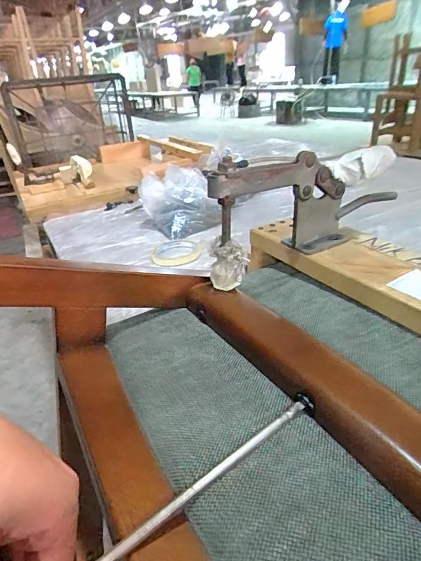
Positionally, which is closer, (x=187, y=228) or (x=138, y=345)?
(x=138, y=345)

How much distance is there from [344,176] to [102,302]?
30.1 centimetres

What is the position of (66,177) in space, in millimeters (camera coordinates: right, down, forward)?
(-472, -336, 1188)

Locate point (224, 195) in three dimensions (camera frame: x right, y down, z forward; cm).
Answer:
(1.3, -7.9, 34.0)

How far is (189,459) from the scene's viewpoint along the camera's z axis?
23.4cm

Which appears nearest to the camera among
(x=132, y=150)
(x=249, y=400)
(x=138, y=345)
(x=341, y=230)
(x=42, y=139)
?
(x=249, y=400)

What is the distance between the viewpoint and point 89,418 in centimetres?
29.7

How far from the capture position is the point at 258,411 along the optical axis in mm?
260

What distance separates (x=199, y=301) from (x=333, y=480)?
0.706 feet

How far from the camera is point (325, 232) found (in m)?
0.45

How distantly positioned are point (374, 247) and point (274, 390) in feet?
0.78

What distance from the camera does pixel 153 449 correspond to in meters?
0.25

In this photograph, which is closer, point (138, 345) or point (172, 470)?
point (172, 470)

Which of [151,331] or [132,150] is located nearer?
[151,331]

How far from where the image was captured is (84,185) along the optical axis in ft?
3.73

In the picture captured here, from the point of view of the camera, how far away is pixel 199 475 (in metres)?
0.22

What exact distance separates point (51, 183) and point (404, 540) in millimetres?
1211

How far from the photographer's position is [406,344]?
309 mm

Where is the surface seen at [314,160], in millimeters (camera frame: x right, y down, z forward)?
(109, -126, 382)

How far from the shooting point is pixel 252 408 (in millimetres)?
263

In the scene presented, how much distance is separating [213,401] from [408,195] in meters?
0.83

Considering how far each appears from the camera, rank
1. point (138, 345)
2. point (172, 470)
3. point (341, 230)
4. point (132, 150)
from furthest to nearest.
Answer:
1. point (132, 150)
2. point (341, 230)
3. point (138, 345)
4. point (172, 470)

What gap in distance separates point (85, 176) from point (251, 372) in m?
1.00
